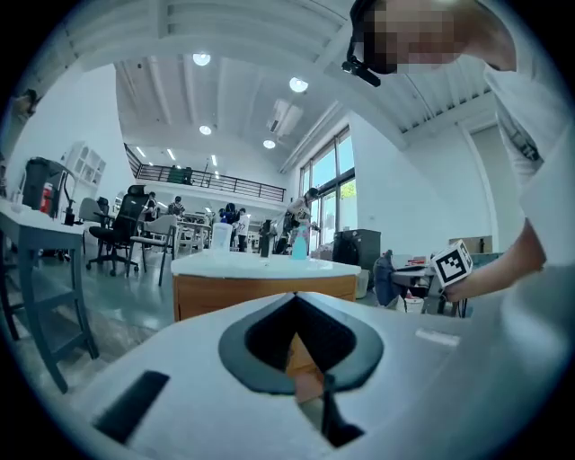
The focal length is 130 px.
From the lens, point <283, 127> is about 179.9 in away.
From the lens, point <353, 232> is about 73.4 in away.
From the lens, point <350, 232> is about 75.1 in away.
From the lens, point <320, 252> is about 116.3 in away.
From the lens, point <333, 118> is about 144.9 in away.
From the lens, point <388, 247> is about 83.7 in away.
